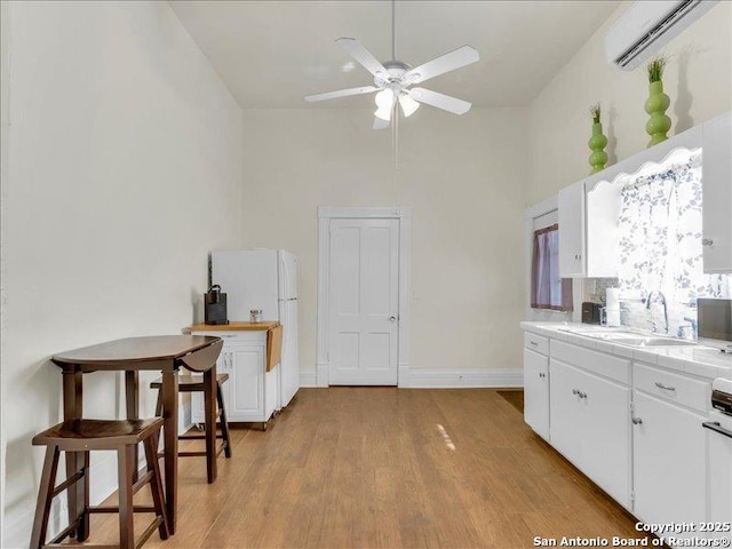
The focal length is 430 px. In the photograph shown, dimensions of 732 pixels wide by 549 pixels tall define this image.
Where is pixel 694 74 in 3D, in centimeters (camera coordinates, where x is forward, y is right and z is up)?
(251, 191, 116)

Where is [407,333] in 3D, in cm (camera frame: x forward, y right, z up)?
(516, 50, -70)

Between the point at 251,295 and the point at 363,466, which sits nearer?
the point at 363,466

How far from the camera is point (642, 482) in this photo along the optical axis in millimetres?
2096

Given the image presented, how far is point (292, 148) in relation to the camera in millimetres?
5223

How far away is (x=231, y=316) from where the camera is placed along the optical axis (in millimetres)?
4020

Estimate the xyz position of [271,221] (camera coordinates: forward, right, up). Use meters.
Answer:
(5.20, -1.14, 0.64)

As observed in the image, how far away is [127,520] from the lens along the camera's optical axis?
5.80 feet

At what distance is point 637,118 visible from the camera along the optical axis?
307cm

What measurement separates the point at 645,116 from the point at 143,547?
3946mm

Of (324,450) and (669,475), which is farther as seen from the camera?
(324,450)

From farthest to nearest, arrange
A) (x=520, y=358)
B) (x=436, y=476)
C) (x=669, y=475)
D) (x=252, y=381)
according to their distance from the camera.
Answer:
(x=520, y=358) → (x=252, y=381) → (x=436, y=476) → (x=669, y=475)

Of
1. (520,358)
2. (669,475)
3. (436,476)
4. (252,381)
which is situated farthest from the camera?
(520,358)

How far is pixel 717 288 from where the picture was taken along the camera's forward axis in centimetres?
242

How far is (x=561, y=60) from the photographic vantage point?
13.4 ft

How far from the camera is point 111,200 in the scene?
2.59 meters

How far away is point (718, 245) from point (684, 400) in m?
0.74

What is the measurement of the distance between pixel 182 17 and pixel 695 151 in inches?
145

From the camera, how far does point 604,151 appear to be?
342 cm

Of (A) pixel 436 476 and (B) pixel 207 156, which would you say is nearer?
(A) pixel 436 476

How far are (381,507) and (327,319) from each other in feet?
9.49

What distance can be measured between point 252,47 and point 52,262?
2.72 m

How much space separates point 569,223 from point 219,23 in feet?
10.8
